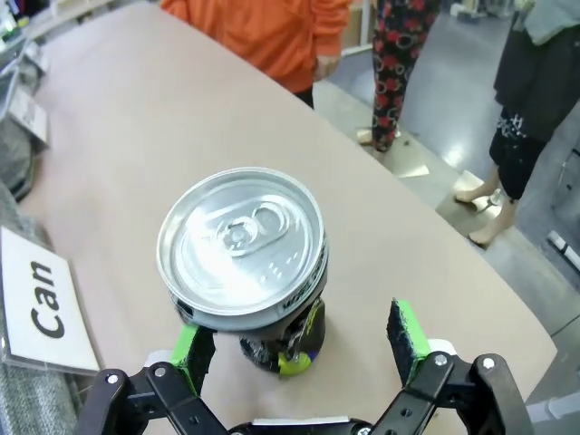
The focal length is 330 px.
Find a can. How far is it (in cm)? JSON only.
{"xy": [242, 244], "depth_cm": 10.2}
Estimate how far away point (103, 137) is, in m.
0.353
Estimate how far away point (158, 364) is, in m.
0.094
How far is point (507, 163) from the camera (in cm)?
106.0
